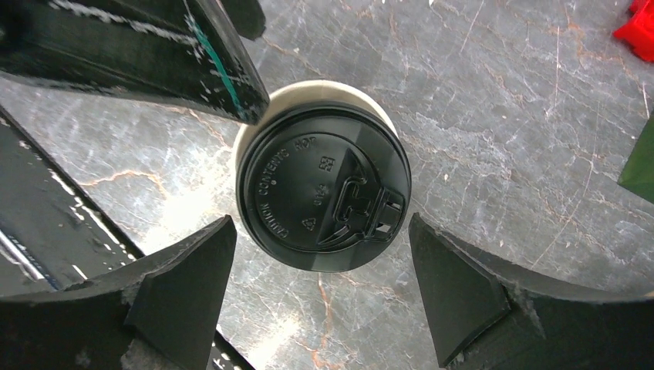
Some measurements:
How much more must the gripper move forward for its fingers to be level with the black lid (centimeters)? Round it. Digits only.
2

